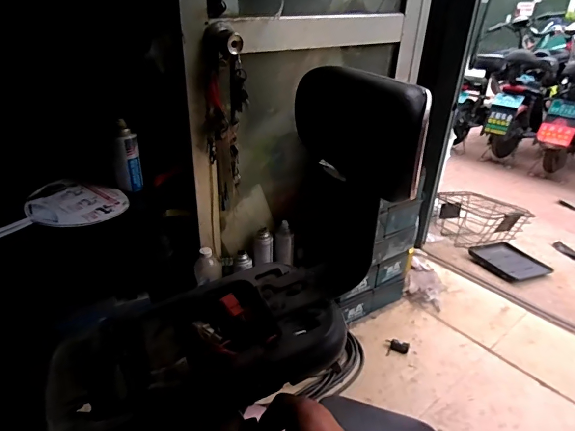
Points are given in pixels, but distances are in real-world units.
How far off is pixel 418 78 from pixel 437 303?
76.0 centimetres

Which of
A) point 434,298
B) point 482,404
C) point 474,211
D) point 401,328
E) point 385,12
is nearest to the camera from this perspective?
point 482,404

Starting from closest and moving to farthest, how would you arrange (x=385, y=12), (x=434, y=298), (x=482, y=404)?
(x=482, y=404), (x=385, y=12), (x=434, y=298)

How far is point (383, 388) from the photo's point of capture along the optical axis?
1.07m

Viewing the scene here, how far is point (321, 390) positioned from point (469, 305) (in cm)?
64.6

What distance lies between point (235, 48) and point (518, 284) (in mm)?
1327

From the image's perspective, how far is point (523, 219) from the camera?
173.1 cm

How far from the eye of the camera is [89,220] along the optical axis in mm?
833

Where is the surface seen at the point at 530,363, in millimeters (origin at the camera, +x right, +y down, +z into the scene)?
(689, 424, 1161)

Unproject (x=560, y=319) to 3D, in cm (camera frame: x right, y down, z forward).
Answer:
(87.1, 33.5, 131.2)

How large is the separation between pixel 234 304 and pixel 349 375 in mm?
756

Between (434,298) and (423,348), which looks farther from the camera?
(434,298)

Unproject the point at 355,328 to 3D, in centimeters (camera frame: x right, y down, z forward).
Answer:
(21.2, 35.9, 126.0)

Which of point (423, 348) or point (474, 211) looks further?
point (474, 211)

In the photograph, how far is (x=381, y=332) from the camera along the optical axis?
1244 millimetres

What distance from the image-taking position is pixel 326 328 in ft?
1.39

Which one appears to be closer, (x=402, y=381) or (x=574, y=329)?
(x=402, y=381)

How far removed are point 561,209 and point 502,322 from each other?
55.71 inches

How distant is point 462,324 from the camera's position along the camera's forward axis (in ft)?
4.23

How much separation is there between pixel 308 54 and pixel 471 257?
1.08m

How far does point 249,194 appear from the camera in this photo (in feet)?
3.61

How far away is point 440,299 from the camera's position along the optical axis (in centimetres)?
138.7

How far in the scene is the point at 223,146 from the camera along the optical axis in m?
0.97
